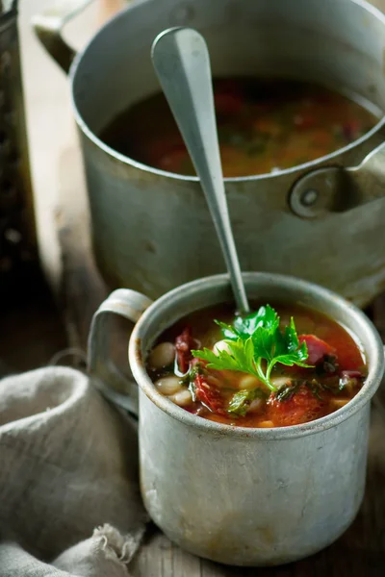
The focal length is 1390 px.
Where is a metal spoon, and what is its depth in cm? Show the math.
Position in the image: (199, 130)
Endpoints: (172, 28), (245, 313)
Apparent size = √((245 − 172)² + (313 − 28)²) = 294 px
True size ≈ 11.6 cm
Distance = focal length × true size ÷ apparent size = 1390 × 11.6 ÷ 294 = 54.8 cm
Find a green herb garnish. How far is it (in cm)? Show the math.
Position in the image: (257, 346)
Endpoints: (192, 352), (304, 342)
Apparent size = √((304 − 192)² + (352 − 342)²) = 112 px
True size ≈ 4.2 cm
Distance = focal length × true size ÷ apparent size = 1390 × 4.2 ÷ 112 = 52.1 cm
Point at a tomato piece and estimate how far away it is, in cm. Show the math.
Position in the image: (295, 408)
Endpoints: (268, 413), (326, 403)
Apparent size = √((326 − 268)² + (413 − 403)²) = 59 px
True size ≈ 2.2 cm
Distance = focal length × true size ÷ apparent size = 1390 × 2.2 ÷ 59 = 51.8 cm
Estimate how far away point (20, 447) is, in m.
0.556
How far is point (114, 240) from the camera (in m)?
0.620
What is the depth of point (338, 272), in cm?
60.2
